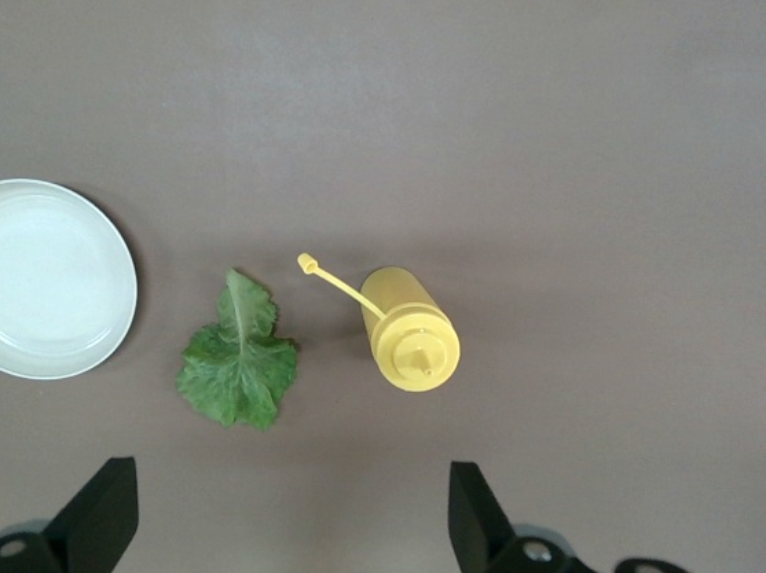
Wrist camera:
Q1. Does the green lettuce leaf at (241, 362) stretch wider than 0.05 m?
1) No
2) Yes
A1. 2) Yes

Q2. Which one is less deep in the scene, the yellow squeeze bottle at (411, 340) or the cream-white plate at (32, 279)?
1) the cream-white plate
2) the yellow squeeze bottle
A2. 2) the yellow squeeze bottle

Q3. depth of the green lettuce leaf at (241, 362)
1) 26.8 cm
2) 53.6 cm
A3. 2) 53.6 cm

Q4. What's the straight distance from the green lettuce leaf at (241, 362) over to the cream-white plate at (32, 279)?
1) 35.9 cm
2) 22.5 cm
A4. 2) 22.5 cm

